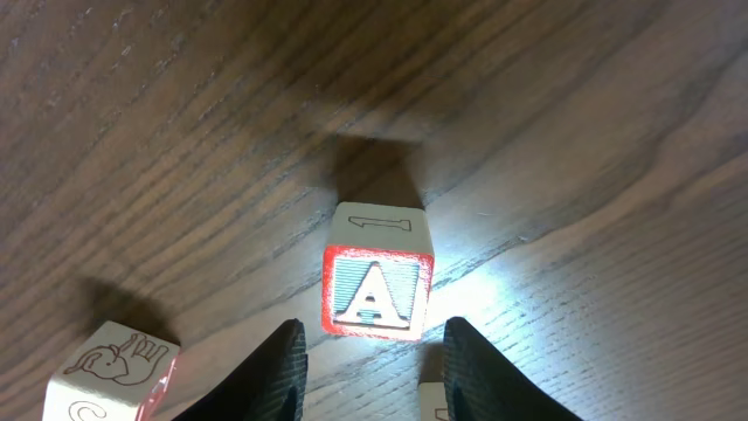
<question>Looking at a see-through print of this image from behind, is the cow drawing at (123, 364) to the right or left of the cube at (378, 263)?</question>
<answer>Right</answer>
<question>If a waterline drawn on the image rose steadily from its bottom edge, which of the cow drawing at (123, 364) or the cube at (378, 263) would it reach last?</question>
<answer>The cube</answer>
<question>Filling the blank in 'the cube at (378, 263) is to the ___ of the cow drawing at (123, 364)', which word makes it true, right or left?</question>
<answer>Right</answer>
